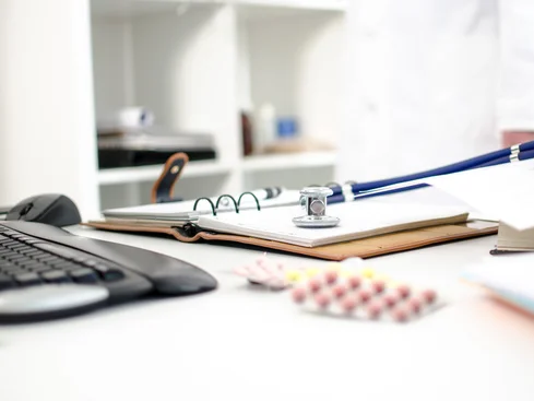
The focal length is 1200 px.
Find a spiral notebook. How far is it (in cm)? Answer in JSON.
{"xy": [344, 231], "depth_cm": 94.9}
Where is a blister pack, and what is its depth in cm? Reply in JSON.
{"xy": [363, 296], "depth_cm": 75.9}
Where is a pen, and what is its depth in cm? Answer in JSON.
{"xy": [259, 195], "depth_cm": 114.1}
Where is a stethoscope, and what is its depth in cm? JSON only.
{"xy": [395, 186], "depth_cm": 105.6}
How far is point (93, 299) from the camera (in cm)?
76.7
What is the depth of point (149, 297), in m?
0.811
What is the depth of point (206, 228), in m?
1.016
